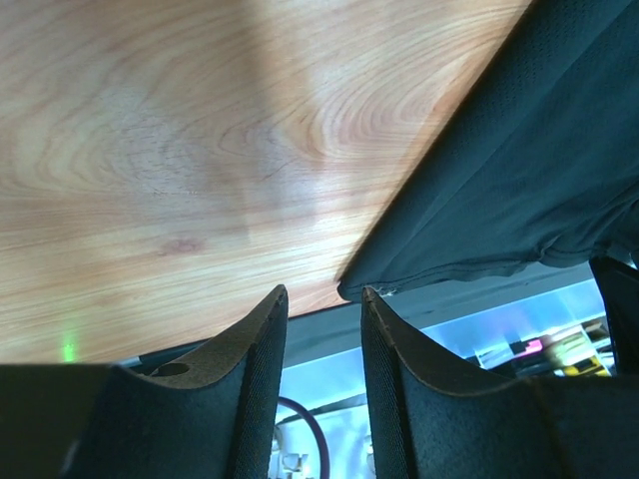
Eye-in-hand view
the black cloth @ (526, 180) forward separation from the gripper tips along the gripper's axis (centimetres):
6
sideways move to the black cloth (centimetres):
right 9
